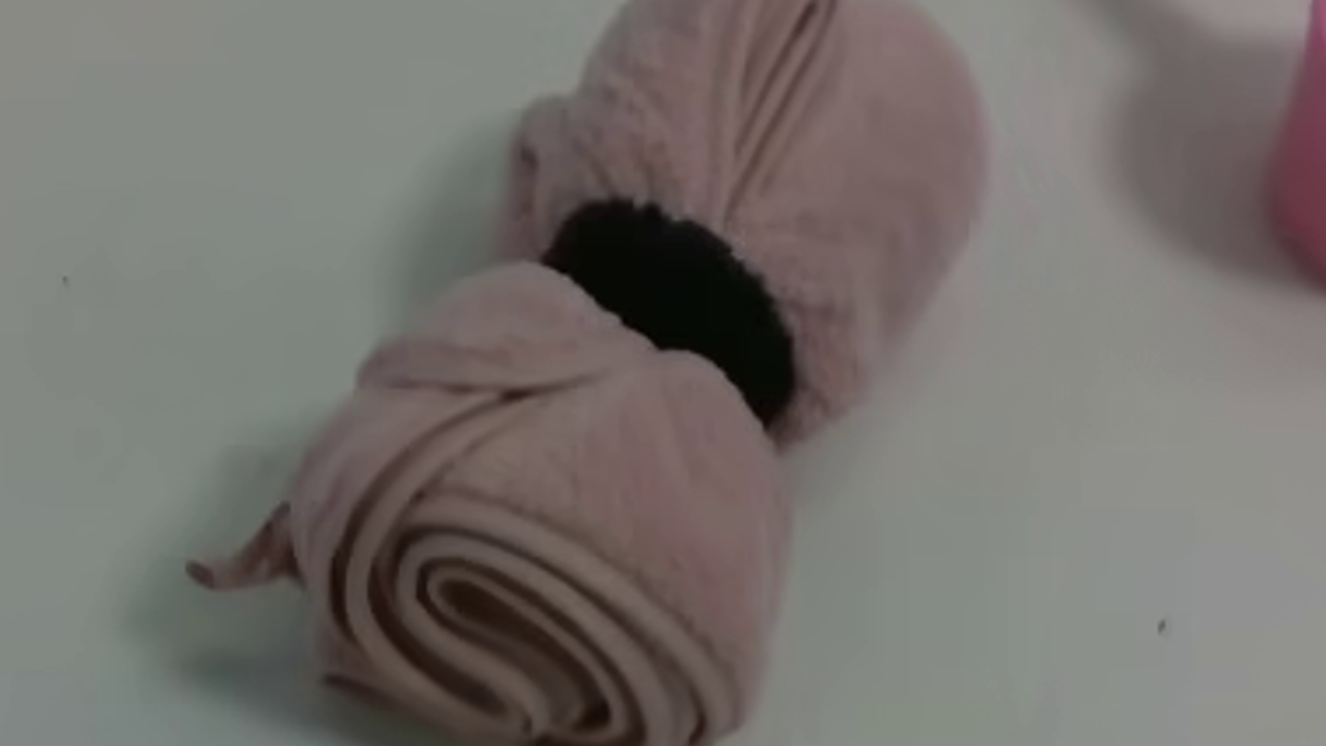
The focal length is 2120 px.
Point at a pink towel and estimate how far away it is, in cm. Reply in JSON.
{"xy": [533, 527], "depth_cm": 39.7}
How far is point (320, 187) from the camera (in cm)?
54.7
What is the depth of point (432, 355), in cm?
41.6
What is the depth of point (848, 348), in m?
0.460
